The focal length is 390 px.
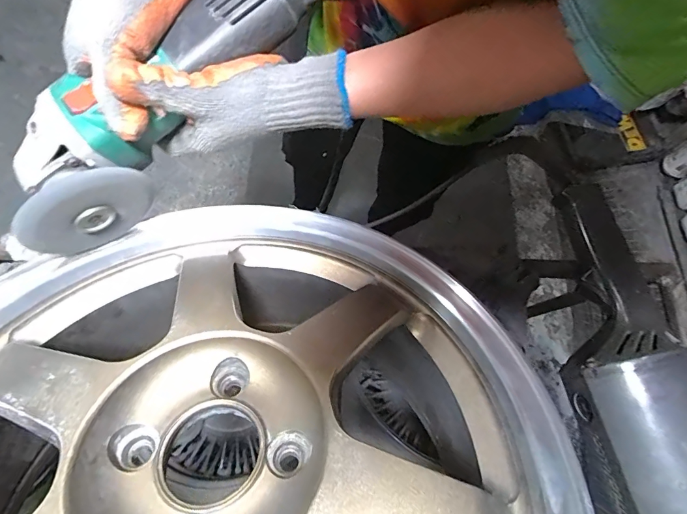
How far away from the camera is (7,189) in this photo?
110.6 centimetres

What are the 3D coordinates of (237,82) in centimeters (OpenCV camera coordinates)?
(-7.7, -12.7, 27.9)

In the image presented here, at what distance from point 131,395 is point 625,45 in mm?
387

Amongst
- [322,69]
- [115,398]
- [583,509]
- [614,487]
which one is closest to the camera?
[583,509]

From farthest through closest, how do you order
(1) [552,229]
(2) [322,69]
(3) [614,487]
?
(1) [552,229] → (3) [614,487] → (2) [322,69]

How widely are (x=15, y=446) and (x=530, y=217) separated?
4.100 ft

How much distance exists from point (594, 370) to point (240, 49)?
387 mm

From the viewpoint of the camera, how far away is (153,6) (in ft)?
0.85

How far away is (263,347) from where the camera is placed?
0.28 m

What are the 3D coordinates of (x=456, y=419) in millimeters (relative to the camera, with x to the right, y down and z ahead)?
(86, 124, 301)

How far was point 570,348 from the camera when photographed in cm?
108.4

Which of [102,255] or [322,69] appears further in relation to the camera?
[102,255]

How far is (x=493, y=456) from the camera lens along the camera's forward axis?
257 millimetres

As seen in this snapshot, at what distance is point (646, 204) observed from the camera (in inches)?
47.54

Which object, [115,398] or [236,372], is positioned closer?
[115,398]

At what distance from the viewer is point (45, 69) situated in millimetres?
1198

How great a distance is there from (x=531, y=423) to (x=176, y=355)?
0.795ft

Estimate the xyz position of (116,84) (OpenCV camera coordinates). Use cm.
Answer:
(-14.8, -11.3, 24.9)

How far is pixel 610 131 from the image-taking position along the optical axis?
48.12 inches

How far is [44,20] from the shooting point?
124.3cm

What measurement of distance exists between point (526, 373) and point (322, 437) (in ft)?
0.47

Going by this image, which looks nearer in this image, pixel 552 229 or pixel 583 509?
pixel 583 509

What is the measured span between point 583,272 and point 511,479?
0.23m
